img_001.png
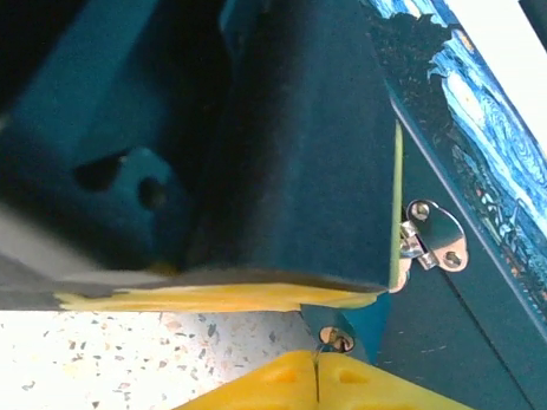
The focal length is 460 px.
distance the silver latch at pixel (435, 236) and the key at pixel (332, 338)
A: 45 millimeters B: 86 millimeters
A
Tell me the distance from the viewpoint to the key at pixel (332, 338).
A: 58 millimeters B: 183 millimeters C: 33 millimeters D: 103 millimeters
D
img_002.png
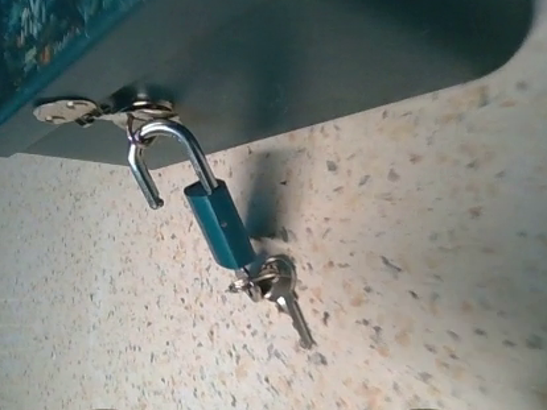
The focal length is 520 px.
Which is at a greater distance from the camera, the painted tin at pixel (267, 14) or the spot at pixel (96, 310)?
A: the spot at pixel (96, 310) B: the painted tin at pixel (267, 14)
A
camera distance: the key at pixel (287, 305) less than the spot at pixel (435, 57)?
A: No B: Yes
A
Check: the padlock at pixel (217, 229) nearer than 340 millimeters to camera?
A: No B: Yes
B
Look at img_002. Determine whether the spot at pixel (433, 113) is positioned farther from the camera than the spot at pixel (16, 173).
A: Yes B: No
B
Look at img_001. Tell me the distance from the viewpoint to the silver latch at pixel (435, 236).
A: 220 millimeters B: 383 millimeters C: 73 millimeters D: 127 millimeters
D
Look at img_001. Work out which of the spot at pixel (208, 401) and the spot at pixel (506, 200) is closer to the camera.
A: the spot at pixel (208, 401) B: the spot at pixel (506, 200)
A
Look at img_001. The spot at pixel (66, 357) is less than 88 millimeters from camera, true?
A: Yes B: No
B
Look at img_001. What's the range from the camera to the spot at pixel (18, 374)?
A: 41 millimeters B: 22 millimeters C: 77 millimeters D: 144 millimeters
D
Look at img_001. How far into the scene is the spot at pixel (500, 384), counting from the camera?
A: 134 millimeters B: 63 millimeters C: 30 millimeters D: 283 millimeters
A
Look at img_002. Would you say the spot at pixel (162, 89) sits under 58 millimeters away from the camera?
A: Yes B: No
B
